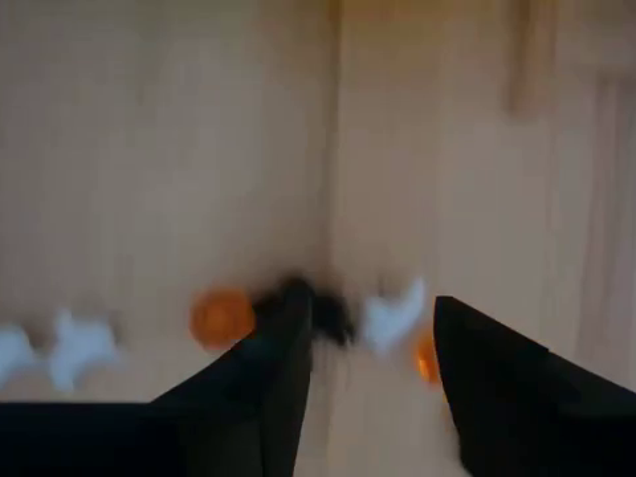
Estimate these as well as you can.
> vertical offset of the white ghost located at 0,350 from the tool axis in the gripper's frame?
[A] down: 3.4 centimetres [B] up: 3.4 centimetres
[A]
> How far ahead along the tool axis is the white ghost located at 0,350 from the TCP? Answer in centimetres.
3.1 centimetres
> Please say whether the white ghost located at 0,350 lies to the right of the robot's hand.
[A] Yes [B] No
[B]
